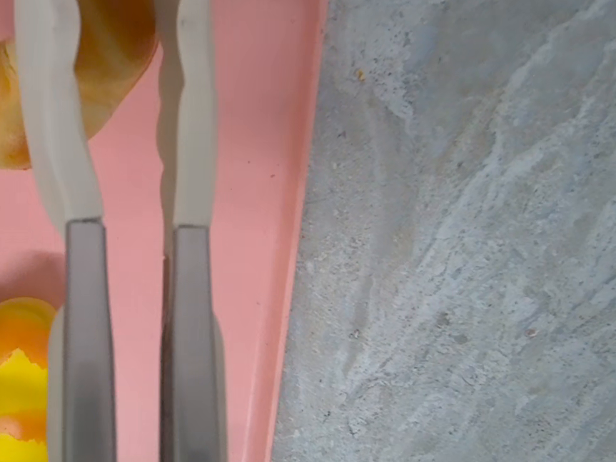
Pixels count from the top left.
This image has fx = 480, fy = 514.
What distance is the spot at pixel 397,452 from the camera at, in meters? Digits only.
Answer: 0.261
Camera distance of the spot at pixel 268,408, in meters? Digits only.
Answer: 0.220
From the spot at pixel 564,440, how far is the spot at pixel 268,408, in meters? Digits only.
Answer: 0.156
